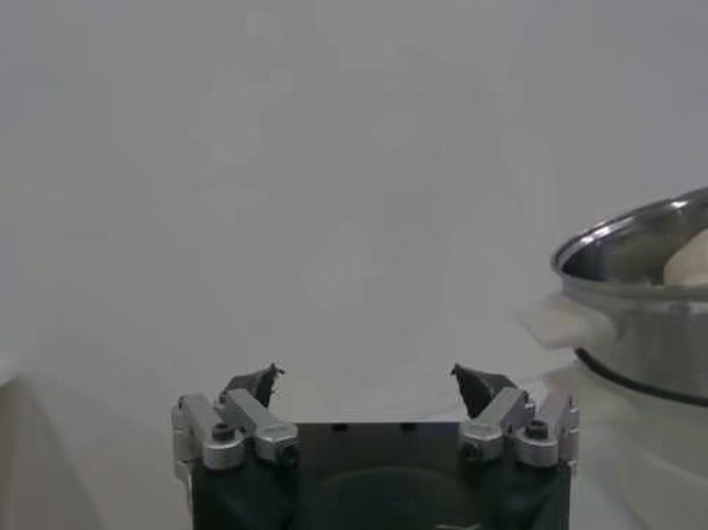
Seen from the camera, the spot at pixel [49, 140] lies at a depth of 58 cm.
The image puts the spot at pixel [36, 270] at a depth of 61 cm.
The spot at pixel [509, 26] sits 59 cm from the camera.
